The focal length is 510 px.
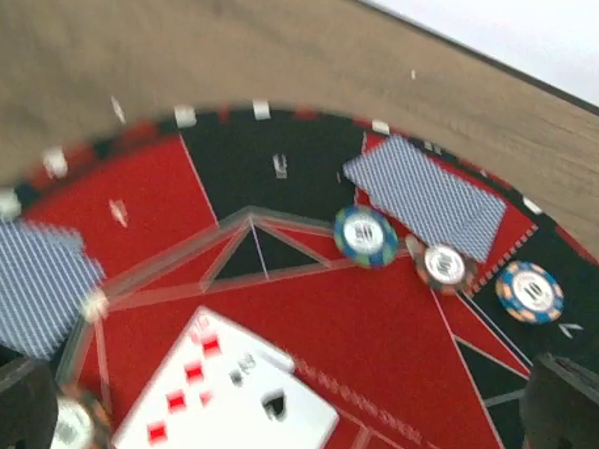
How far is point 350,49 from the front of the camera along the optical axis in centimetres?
43.9

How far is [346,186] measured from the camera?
1.182 ft

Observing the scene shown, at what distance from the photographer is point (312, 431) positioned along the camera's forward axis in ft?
0.89

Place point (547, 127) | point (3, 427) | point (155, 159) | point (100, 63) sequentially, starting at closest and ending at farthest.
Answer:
point (3, 427) < point (155, 159) < point (100, 63) < point (547, 127)

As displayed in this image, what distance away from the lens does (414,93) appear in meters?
0.43

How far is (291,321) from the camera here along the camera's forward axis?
30.3cm

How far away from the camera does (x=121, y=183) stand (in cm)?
32.5

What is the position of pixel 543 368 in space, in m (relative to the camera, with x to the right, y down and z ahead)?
(0.042, 0.025, 0.091)

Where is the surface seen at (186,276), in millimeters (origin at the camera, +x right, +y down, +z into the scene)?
(-67, 31, 303)

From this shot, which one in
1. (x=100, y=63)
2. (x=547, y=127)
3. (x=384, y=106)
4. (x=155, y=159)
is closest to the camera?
(x=155, y=159)

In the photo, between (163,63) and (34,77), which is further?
(163,63)

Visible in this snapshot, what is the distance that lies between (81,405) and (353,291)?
164 millimetres

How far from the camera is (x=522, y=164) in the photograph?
0.41 m

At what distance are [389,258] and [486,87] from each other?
0.702ft

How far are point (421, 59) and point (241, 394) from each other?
1.071 feet

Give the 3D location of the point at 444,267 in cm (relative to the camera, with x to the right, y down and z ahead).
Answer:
(9.3, 2.7, 33.1)

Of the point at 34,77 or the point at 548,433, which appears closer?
the point at 548,433

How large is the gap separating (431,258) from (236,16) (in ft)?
0.86

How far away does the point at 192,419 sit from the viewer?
26.3 centimetres

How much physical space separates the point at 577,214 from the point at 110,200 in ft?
1.11

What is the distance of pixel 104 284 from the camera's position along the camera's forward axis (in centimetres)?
28.9

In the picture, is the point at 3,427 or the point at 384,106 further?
the point at 384,106

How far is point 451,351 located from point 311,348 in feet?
0.28
